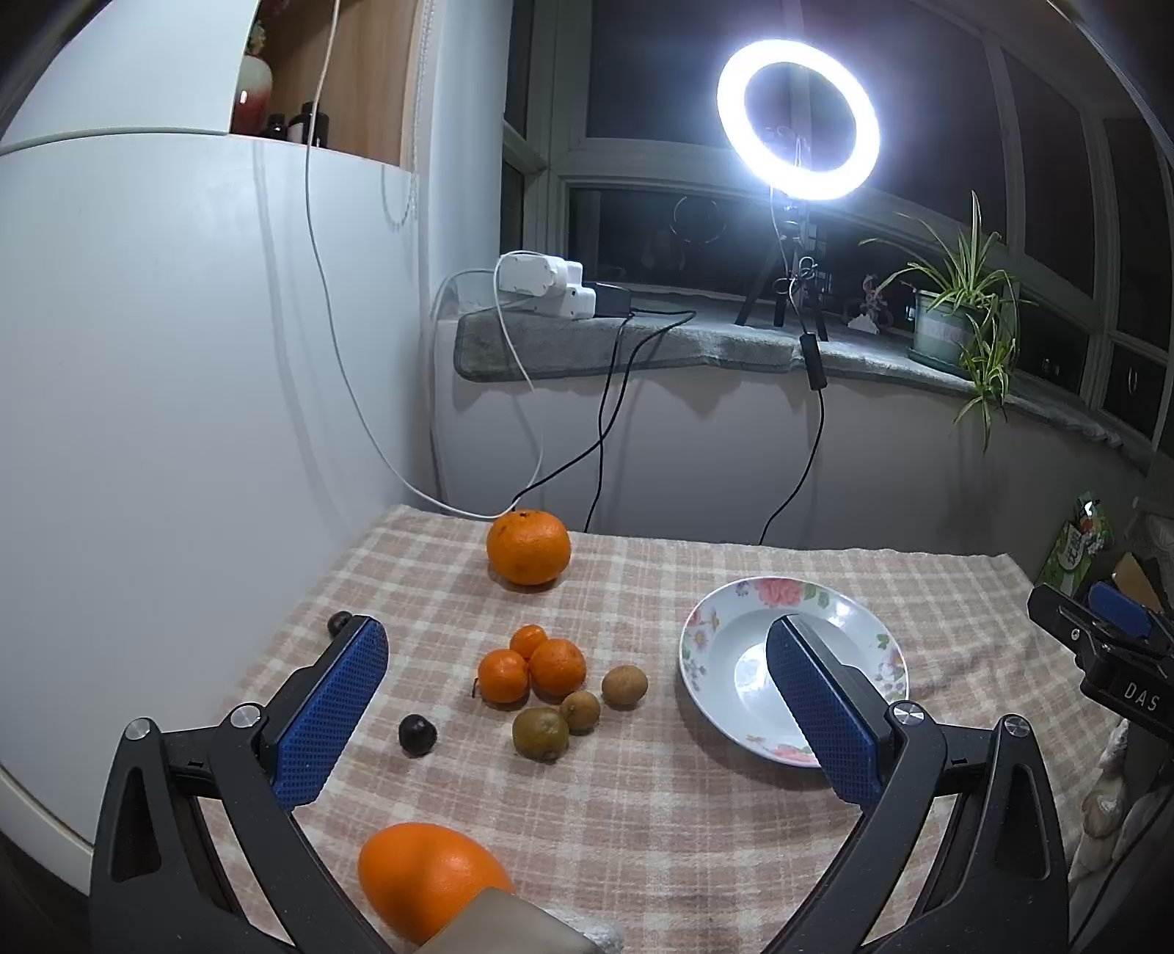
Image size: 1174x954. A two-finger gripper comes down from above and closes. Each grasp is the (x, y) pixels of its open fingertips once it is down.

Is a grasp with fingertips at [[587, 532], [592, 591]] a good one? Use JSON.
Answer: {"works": false, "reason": "misses"}

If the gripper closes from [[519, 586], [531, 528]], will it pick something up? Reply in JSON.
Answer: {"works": true}

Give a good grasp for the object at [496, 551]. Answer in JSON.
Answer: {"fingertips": [[479, 560], [579, 556]]}

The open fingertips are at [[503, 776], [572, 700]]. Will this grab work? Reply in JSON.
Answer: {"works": false, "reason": "blocked"}

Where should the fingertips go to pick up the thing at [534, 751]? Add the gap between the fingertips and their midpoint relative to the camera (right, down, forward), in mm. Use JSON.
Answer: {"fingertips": [[480, 729], [602, 743]], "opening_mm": 77, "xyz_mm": [-24, 154, 249]}

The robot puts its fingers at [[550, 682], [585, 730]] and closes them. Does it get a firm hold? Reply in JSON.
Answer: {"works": false, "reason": "misses"}

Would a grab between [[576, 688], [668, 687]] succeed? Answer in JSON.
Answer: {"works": false, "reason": "blocked"}

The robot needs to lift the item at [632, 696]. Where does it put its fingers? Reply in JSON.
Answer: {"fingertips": [[602, 669], [645, 715]]}

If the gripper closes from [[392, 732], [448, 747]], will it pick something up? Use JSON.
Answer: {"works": true}

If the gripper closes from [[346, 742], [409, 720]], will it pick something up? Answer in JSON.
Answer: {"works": false, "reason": "finger_hits_object"}

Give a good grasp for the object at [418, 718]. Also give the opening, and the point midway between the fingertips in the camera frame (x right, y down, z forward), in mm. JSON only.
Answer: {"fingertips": [[387, 752], [453, 728]], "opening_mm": 46, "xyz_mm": [-99, 158, 238]}

